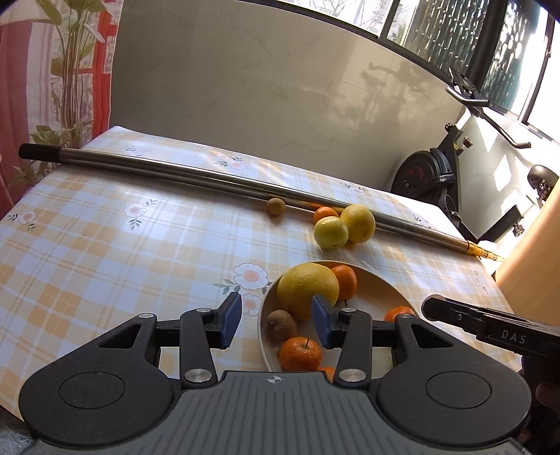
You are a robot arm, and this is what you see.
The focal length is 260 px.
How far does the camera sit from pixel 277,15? 100.3 centimetres
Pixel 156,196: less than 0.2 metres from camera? no
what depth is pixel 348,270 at 28.2 centimetres
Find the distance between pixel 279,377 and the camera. 6.1 centimetres
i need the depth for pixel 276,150 150.2 centimetres
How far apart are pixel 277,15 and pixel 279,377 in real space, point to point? 151.7 centimetres
